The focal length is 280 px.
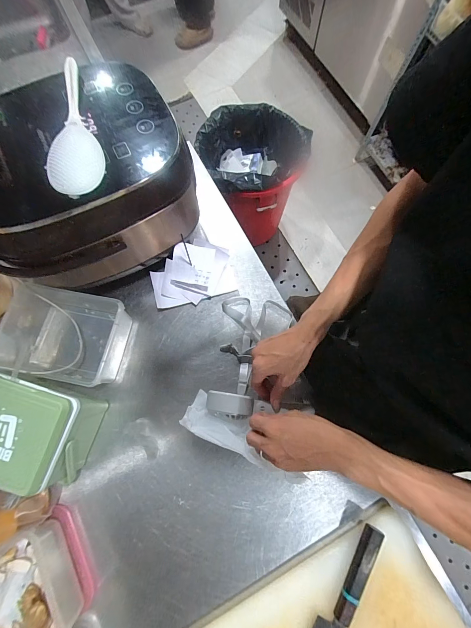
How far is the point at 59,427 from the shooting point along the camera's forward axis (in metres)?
0.40

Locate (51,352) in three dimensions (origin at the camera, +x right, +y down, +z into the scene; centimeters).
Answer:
(-37.3, 7.7, 57.0)

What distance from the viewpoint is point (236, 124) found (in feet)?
3.91

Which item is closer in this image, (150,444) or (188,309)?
(150,444)

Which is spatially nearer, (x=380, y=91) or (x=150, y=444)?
(x=150, y=444)

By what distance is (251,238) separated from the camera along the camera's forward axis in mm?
1446

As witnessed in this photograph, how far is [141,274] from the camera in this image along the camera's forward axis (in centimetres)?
59.5

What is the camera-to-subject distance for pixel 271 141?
126.0cm

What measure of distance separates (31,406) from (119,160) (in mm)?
361

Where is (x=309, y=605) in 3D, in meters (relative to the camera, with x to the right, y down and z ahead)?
(0.115, 0.452, 0.436)

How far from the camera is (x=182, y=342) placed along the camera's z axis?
0.57 m

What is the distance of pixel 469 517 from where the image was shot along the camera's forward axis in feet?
0.99

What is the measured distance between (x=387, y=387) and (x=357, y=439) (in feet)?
0.27

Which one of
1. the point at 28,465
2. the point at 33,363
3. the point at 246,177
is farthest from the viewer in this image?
the point at 246,177

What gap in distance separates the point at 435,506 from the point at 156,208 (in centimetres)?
51.8

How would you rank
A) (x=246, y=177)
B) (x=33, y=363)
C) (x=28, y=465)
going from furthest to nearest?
1. (x=246, y=177)
2. (x=33, y=363)
3. (x=28, y=465)

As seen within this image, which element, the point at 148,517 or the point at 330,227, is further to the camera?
the point at 330,227

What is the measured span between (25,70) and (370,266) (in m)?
1.12

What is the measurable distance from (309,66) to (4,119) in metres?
2.17

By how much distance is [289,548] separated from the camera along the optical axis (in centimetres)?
47.2

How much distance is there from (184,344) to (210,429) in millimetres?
182

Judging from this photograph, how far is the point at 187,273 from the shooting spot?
0.53 meters

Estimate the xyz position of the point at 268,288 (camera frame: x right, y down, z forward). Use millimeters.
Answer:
(69, -54, 600)
